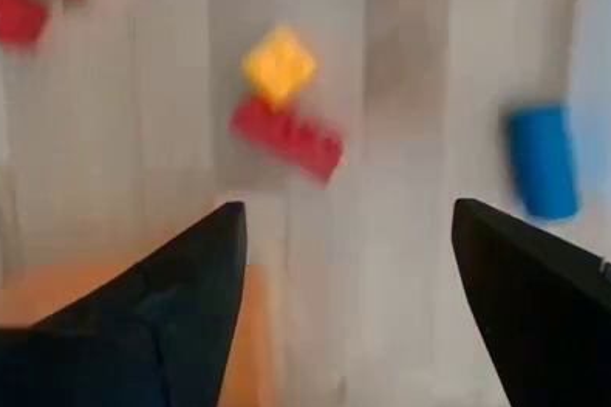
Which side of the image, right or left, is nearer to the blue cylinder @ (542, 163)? Right.
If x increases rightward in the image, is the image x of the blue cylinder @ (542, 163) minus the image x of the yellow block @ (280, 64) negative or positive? Positive.
